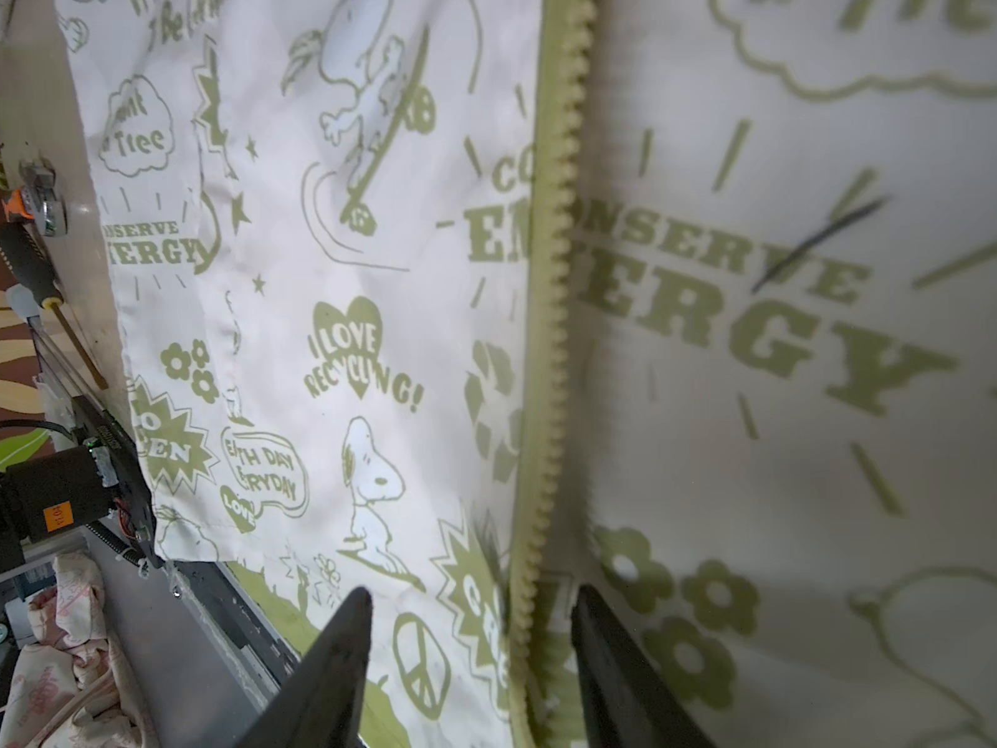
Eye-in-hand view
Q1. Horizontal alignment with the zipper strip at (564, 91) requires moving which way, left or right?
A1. right

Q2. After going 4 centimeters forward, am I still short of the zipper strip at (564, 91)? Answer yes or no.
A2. No

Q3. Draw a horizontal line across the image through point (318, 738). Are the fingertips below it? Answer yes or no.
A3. No

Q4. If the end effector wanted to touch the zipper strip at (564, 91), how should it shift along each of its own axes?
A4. Right 1.6 centimeters / up 9.6 centimeters / forward 2.4 centimeters

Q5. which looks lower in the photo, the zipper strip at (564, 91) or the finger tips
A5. The finger tips

